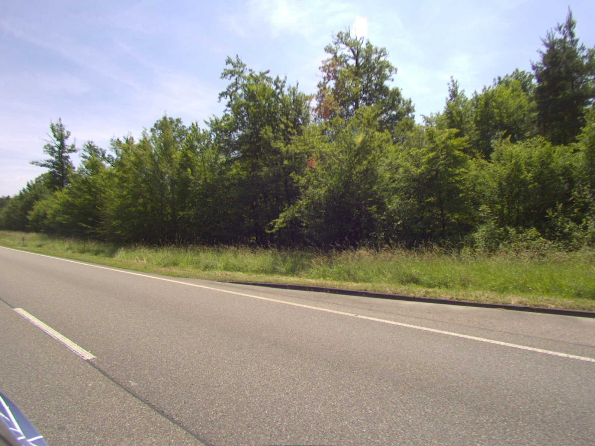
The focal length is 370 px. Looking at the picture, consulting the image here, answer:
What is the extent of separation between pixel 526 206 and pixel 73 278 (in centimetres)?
1629

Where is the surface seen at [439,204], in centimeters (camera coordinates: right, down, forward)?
(592, -73, 1543)

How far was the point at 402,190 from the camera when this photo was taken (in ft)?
56.1

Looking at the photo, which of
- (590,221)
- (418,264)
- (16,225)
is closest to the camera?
(418,264)

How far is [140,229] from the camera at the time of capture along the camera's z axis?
86.6 ft

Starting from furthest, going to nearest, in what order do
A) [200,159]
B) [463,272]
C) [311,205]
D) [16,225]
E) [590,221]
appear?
[16,225]
[200,159]
[311,205]
[590,221]
[463,272]

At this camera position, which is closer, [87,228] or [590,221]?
[590,221]

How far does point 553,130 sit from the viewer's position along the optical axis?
23.5 meters

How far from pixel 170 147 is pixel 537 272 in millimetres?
23107

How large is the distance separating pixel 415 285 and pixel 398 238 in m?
4.84

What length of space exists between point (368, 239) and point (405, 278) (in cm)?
610

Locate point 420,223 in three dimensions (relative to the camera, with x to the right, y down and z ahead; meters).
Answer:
(4.92, 0.03, 14.78)

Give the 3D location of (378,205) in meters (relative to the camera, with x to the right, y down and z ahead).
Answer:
(4.37, -0.90, 19.99)

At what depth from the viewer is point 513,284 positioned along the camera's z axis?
9083 mm

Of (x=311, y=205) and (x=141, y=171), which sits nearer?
(x=311, y=205)

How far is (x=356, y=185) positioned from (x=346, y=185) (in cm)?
109

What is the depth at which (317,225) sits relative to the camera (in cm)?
1718

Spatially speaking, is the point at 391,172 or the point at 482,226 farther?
the point at 391,172

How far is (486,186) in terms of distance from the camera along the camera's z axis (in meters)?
16.7

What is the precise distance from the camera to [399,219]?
1523 centimetres

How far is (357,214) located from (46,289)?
1210 cm

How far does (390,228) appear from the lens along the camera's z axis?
612 inches

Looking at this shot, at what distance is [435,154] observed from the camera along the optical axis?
52.7 ft
